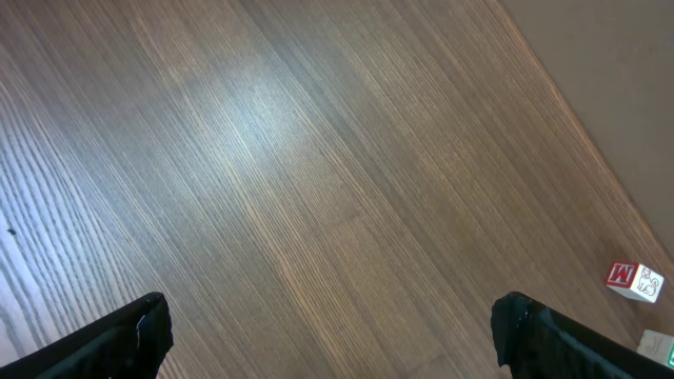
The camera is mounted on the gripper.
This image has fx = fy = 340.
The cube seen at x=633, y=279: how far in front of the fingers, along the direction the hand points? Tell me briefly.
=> 8.0 in or so.
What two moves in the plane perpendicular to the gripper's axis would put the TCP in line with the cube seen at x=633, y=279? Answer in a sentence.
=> Shift 12.0 in right and 6.4 in down.
